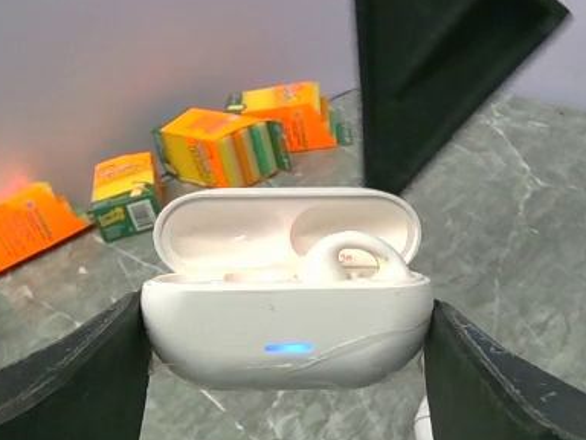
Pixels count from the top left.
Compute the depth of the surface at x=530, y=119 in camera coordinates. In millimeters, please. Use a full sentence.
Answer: Looking through the camera, the surface at x=530, y=119 is about 769 millimeters away.
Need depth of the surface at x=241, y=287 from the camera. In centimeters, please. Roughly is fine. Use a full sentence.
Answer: The surface at x=241, y=287 appears at a camera distance of 13 centimeters.
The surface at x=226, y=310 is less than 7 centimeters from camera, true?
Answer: No
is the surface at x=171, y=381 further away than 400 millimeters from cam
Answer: Yes
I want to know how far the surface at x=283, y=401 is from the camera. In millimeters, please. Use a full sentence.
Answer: From the lens, the surface at x=283, y=401 is about 460 millimeters away.
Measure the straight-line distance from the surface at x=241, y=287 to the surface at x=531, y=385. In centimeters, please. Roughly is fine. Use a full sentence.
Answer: The vector from the surface at x=241, y=287 to the surface at x=531, y=385 has a length of 6 centimeters.
